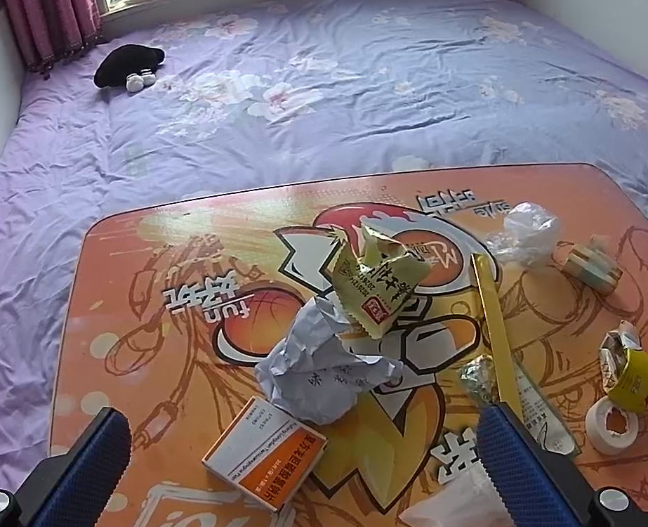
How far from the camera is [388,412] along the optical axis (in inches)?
9.66

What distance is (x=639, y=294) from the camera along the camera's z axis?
308 mm

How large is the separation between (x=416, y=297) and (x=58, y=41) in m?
1.52

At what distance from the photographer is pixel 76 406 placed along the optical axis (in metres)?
0.24

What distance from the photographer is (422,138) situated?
0.90m

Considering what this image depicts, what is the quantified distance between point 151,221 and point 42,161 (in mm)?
780

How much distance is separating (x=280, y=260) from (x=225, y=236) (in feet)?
0.18

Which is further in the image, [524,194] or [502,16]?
[502,16]

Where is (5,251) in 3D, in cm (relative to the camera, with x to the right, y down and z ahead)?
(-61.2, -3.3, 66.8)

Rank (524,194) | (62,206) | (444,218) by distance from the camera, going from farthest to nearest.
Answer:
(62,206)
(524,194)
(444,218)

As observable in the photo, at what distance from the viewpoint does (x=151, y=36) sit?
4.328 feet

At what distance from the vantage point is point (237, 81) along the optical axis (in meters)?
1.09

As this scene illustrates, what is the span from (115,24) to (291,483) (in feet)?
5.61

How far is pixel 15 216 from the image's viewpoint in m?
0.74

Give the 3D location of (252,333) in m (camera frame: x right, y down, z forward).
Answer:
(-0.048, 0.046, 0.282)

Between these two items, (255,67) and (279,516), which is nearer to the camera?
(279,516)

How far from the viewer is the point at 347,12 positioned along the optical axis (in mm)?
1425

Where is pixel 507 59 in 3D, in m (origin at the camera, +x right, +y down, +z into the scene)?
(0.612, -0.682, 1.229)

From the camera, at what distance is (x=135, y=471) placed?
21.3 cm

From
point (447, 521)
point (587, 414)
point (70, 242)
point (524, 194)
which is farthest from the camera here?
point (70, 242)

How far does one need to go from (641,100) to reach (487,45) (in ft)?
1.89

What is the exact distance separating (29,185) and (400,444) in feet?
3.17
